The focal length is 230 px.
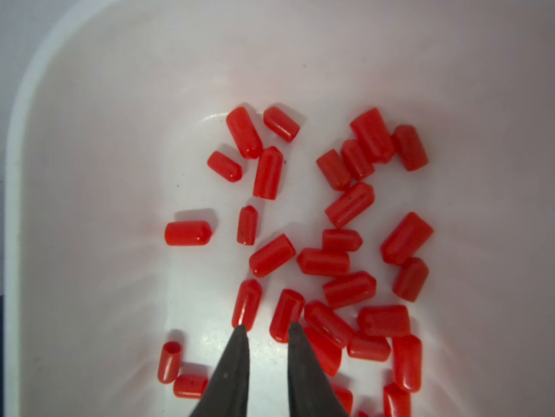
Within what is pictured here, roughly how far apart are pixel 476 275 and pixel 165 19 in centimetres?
13.8

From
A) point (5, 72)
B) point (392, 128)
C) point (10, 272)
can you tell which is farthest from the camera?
point (5, 72)

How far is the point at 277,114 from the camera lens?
0.371ft

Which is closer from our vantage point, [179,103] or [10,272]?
[10,272]

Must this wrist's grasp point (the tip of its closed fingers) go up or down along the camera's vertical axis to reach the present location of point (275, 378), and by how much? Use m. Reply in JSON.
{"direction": "down", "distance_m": 0.037}

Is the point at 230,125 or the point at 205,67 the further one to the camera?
the point at 230,125

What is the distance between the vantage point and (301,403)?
0.204ft

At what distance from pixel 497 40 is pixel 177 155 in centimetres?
12.7

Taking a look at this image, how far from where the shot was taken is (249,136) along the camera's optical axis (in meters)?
0.114

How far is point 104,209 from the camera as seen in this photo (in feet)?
0.299

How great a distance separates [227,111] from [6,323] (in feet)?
0.360

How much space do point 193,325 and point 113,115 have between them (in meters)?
0.105

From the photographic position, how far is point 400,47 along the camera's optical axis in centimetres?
7.6

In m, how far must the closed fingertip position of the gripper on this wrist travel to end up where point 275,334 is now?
0.024

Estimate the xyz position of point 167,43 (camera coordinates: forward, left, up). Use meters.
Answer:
(0.075, 0.037, 0.051)

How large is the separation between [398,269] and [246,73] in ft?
0.361

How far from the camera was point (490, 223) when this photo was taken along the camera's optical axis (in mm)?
90

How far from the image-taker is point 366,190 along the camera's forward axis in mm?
109

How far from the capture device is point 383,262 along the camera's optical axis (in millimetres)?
118

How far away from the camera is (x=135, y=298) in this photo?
0.113 m

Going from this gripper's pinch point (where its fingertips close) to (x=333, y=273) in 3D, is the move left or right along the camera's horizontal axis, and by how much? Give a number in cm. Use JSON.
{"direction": "right", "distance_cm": 3.1}

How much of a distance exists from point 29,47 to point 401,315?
0.824ft

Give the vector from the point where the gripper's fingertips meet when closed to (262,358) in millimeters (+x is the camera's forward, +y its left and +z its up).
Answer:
(31, 4, -27)

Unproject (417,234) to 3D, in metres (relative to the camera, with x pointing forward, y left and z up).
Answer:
(0.111, -0.064, -0.011)

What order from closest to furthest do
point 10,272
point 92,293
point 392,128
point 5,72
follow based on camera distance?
point 10,272, point 92,293, point 392,128, point 5,72

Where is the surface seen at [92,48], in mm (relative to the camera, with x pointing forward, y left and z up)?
(66, 56, 45)

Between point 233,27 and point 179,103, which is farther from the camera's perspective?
point 179,103
